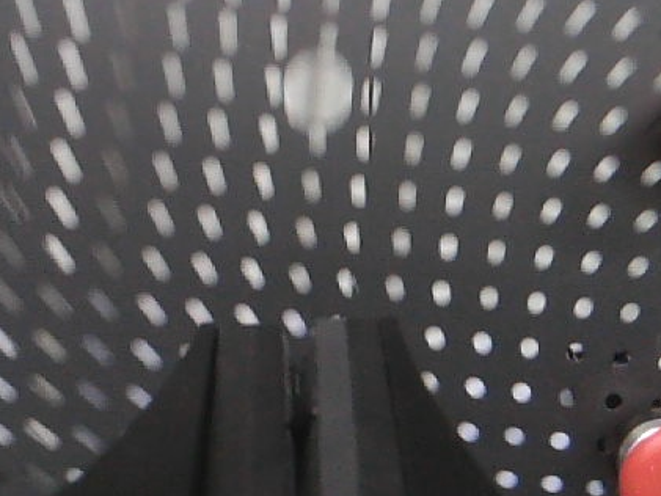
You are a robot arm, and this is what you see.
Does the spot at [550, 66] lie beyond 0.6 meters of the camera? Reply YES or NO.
NO

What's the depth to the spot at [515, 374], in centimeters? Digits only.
27.0

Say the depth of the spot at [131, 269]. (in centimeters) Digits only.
25.3

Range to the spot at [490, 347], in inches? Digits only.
10.5

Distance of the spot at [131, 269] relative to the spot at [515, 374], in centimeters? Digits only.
13.3

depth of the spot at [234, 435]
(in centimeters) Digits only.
9.1

